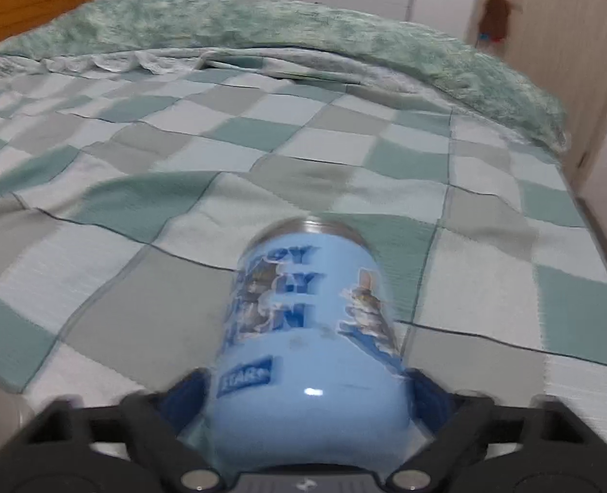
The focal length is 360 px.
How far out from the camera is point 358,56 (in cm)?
64.2

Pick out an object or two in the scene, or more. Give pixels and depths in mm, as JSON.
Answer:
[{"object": "light blue printed cup", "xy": [306, 351], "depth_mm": 100}]

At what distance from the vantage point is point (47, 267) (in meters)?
0.221

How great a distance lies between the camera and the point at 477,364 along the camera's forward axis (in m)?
0.190

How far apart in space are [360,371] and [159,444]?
59 mm

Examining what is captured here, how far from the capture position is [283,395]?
90mm

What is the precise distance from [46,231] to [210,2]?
0.860 metres

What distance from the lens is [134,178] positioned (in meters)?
0.305

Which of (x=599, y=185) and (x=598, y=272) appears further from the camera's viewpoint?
(x=599, y=185)

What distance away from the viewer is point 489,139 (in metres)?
0.529

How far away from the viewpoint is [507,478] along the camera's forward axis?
0.047m

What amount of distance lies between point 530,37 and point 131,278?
197.4 centimetres

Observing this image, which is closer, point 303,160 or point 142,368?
point 142,368

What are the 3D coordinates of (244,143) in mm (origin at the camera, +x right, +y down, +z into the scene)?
(-68, -120, 405)

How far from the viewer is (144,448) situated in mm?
61

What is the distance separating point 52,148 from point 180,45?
0.513m

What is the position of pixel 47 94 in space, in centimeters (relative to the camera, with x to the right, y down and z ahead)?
(-54.3, -34.6, 57.6)
